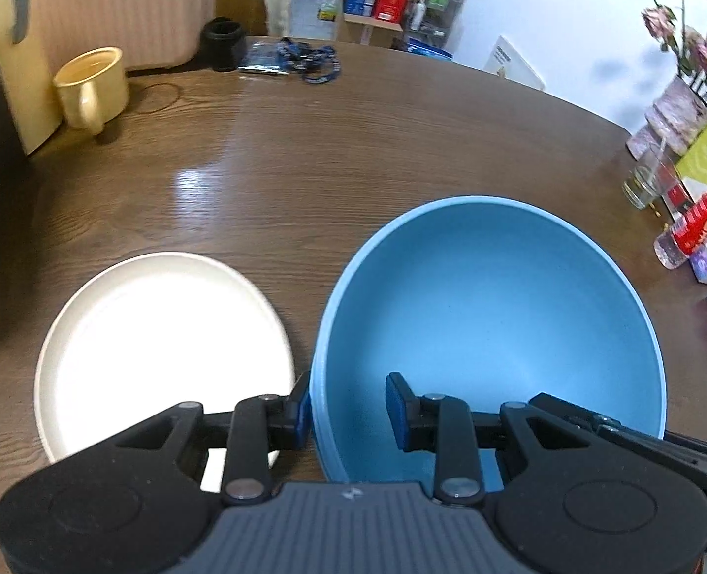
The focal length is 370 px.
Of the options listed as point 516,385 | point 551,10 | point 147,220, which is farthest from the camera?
point 551,10

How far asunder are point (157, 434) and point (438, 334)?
12.7 centimetres

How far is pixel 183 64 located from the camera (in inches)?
17.14

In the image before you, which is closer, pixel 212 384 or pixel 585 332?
pixel 585 332

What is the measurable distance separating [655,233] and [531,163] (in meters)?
0.295

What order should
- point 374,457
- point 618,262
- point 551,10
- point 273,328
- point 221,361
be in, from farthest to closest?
point 551,10
point 618,262
point 221,361
point 273,328
point 374,457

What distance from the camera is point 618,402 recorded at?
128 millimetres

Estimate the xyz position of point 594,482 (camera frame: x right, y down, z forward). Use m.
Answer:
(0.046, 0.037, 0.051)

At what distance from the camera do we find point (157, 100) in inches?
15.32

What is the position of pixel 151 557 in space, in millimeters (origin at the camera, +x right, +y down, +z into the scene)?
(-30, 40, 37)

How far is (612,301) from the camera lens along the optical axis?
0.443ft

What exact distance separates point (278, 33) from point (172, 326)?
66.1 centimetres

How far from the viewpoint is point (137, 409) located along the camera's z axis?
226 mm

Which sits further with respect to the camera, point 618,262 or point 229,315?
point 618,262

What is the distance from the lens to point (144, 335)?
9.84 inches

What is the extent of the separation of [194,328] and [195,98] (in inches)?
12.58

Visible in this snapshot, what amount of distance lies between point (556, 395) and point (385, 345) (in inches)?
3.59

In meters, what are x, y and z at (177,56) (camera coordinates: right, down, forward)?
(-0.246, -0.323, 0.396)

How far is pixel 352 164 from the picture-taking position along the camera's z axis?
0.387 metres

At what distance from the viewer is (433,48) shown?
1687 millimetres

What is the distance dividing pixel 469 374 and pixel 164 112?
44.5cm

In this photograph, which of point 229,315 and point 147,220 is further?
point 147,220

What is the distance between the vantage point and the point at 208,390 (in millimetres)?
247
